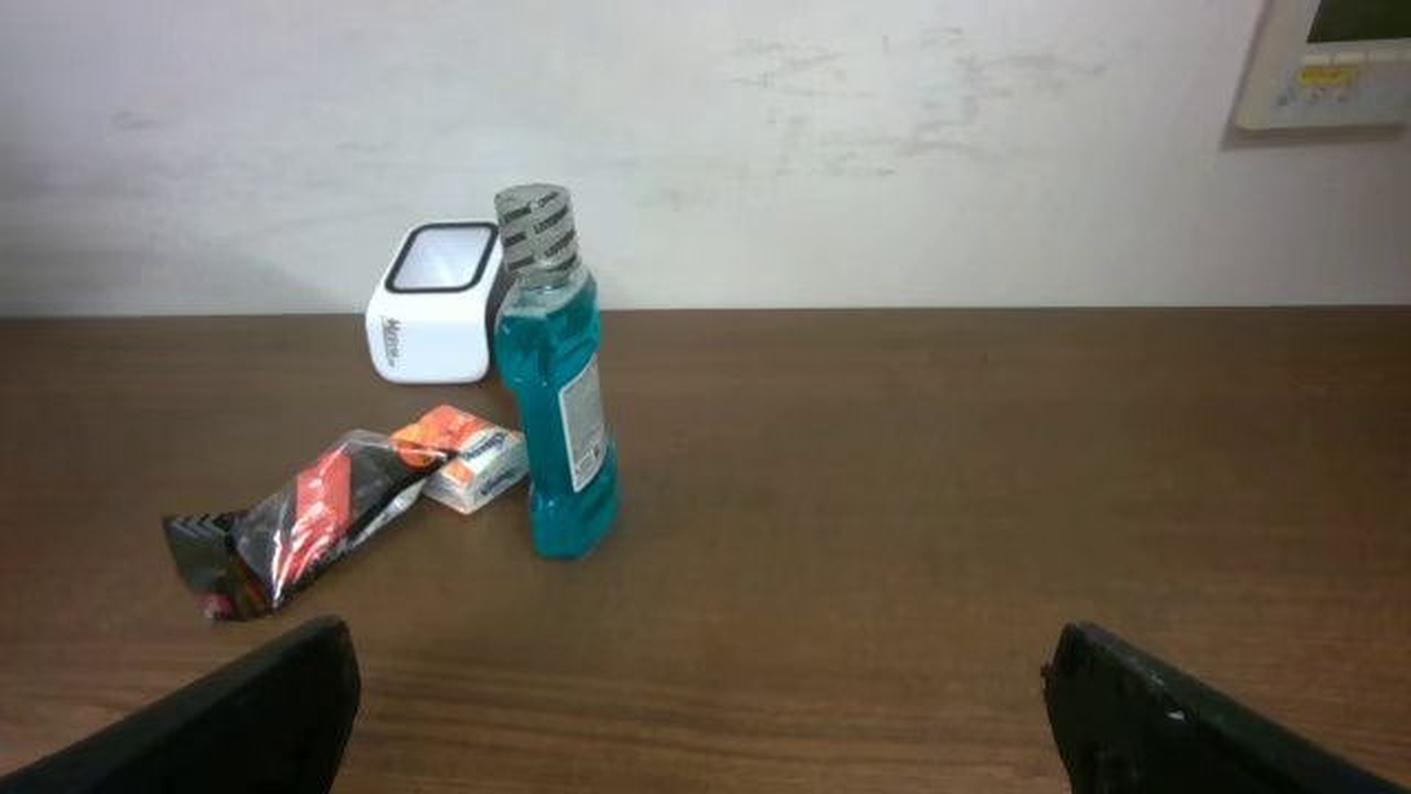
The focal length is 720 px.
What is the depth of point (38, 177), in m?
0.634
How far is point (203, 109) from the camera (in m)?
0.592
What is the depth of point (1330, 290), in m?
0.583
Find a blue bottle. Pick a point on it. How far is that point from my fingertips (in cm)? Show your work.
Where the fingertips would meet: at (697, 657), depth ≈ 9.5 cm
Blue bottle: at (545, 329), depth ≈ 29.7 cm
Forward = object depth - fingertip depth = 29.7 - 9.5 = 20.2 cm
Right of the fingertips ≈ -6.3 cm
Down from the fingertips ≈ -6.2 cm
Straight-line distance = √(forward² + right² + down²) = √(20.2² + (-6.3)² + (-6.2)²) = 22.0 cm
